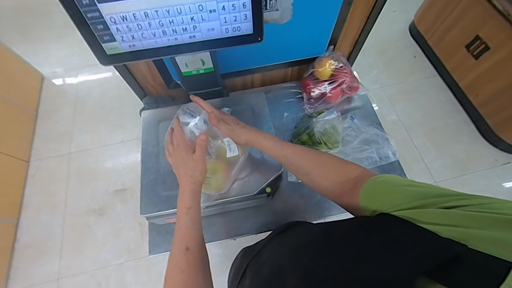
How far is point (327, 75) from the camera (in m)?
0.720
